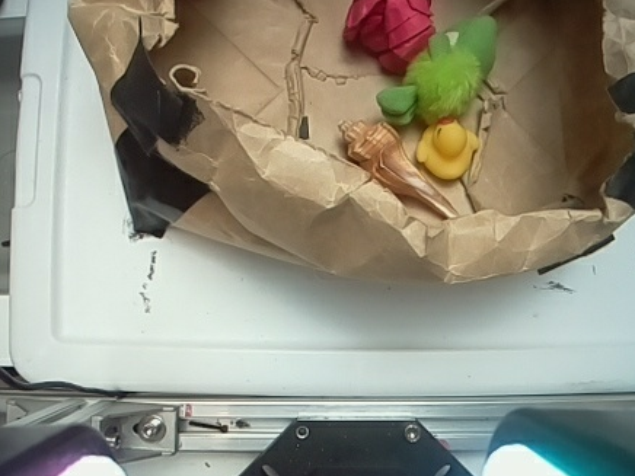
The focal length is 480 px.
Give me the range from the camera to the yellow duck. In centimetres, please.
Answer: 28 centimeters
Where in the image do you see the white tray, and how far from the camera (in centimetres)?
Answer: x=356, y=319, 28 centimeters
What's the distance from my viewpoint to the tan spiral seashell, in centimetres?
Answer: 28 centimeters
